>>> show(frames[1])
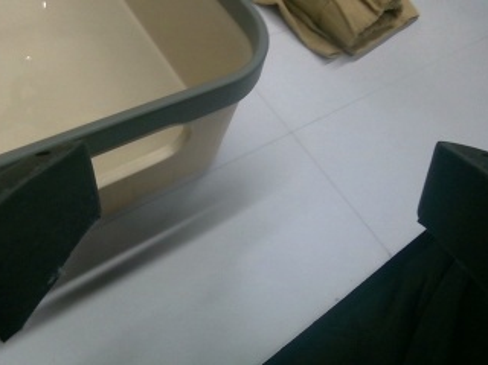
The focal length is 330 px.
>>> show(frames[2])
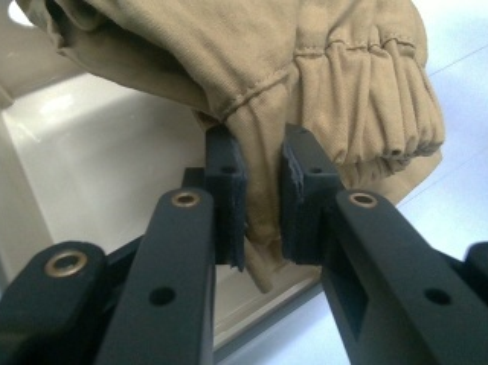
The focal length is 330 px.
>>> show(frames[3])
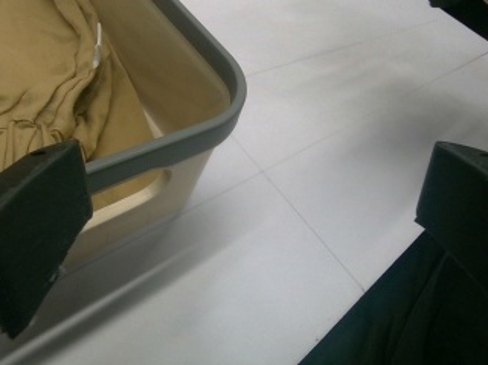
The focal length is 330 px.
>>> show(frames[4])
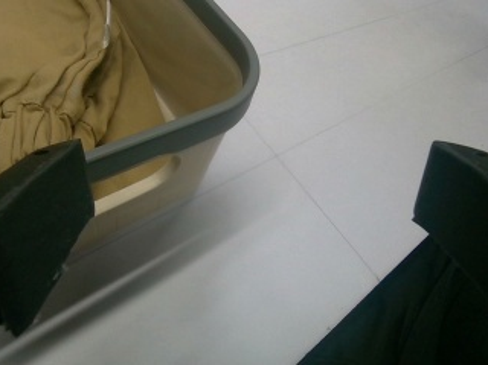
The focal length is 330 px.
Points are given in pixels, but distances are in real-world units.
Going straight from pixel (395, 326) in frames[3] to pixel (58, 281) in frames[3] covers 23 cm.
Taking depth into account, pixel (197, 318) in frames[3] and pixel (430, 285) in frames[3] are 20 cm apart.
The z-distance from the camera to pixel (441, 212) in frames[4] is 8 cm.
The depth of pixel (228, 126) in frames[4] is 14 cm.
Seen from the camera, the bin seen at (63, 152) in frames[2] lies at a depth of 25 cm.
